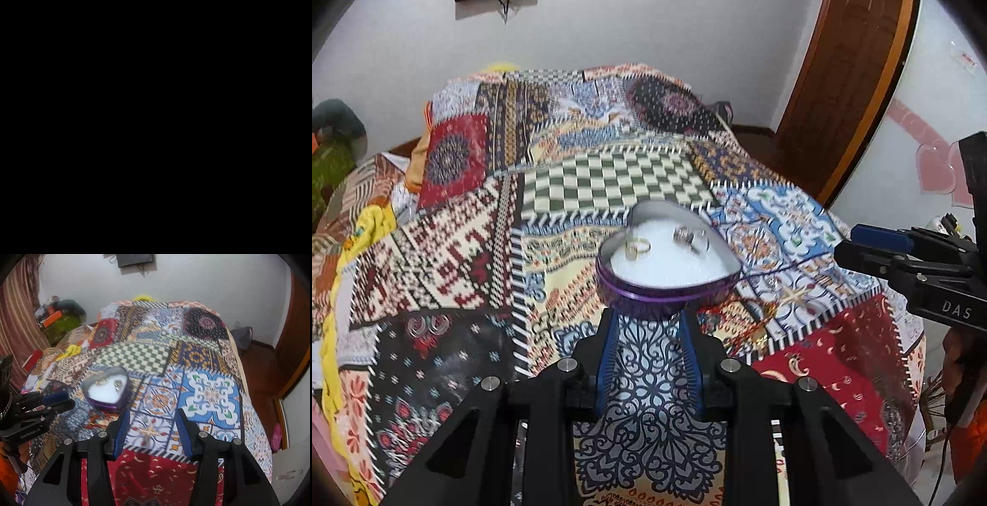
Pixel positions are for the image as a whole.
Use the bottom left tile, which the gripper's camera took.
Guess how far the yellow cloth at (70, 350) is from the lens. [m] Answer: 0.581 m or so.
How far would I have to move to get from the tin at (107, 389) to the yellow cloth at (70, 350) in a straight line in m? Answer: Best guess: 0.575 m.
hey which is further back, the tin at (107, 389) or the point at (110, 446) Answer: The tin at (107, 389) is further away.
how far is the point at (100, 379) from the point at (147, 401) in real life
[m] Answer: 0.113 m
